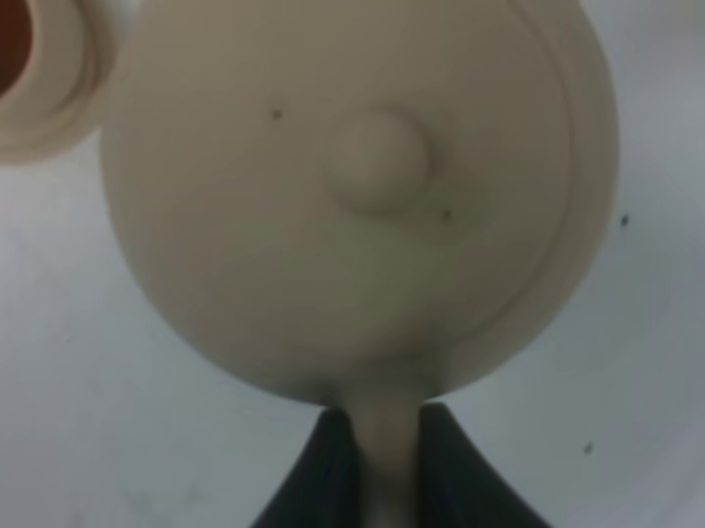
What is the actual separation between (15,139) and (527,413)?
0.207 m

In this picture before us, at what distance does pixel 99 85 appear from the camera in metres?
0.207

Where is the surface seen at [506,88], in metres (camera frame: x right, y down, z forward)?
(0.035, -0.040, 0.149)

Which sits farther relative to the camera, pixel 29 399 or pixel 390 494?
pixel 29 399

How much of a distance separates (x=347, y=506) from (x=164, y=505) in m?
0.192

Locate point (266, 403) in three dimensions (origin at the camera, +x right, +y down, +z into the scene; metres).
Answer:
(-0.032, 0.052, 0.254)

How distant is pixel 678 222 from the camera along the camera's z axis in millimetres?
254

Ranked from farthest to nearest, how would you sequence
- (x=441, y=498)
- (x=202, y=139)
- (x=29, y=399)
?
(x=29, y=399) > (x=202, y=139) > (x=441, y=498)

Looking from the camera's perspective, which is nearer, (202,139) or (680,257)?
(202,139)

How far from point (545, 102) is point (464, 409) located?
0.475 feet

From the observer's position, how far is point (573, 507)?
275 mm

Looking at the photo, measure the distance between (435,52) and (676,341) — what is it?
0.178 meters

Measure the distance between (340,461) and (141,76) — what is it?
0.097 m

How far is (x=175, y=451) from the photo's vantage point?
254mm

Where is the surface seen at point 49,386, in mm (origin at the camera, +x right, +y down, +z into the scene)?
(-109, 43, 243)

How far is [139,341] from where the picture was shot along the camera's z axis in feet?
0.799

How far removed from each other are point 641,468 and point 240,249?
21.0 cm

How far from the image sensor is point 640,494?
276mm

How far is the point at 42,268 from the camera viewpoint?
23.5cm

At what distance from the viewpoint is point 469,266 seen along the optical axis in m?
0.151

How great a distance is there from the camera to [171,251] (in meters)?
0.149

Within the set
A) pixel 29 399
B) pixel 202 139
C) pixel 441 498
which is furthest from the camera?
pixel 29 399

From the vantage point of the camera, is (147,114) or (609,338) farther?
(609,338)
